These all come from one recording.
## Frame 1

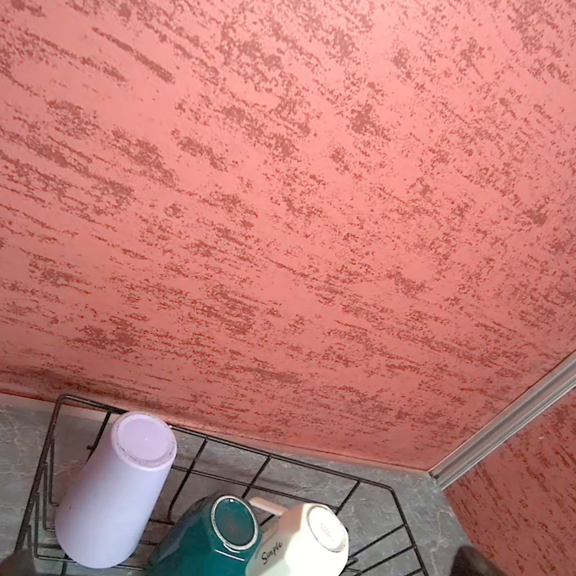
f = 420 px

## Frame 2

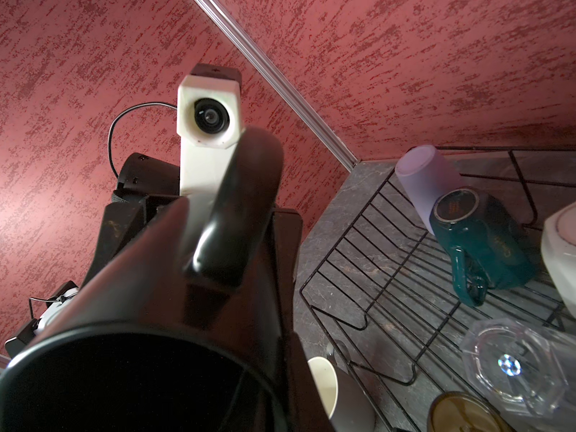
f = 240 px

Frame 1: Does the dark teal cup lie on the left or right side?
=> left
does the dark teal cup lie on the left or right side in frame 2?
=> right
